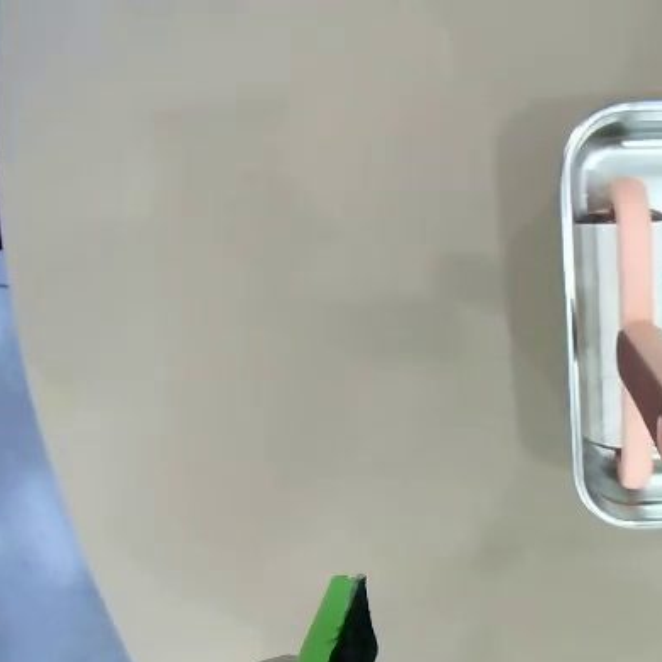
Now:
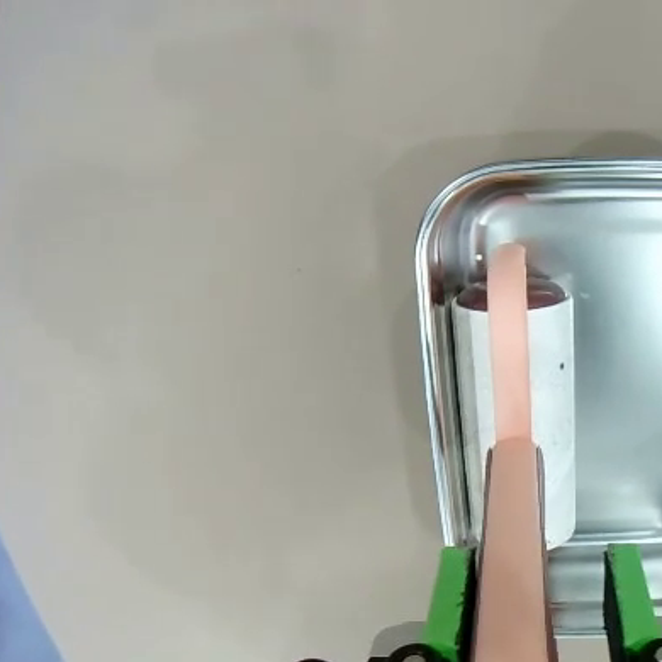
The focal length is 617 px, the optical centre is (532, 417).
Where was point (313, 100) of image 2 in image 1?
[440, 64]
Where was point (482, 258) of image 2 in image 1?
[589, 195]
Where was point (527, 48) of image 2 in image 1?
[621, 29]
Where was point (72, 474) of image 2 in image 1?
[159, 424]
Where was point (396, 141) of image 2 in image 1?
[514, 100]
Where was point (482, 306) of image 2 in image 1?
[610, 220]
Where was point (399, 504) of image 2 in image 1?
[505, 428]
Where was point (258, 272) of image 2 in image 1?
[384, 211]
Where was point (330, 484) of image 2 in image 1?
[439, 411]
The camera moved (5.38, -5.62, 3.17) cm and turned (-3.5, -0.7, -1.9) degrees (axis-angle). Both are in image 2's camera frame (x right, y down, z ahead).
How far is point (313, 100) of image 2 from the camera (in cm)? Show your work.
Same point in image 1: (440, 64)
Lens distortion: too large to triangulate
Depth by eye ~ 21.7 cm
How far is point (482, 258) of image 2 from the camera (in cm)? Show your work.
Same point in image 1: (589, 195)
Lens distortion: too large to triangulate
Depth by eye ~ 23.6 cm
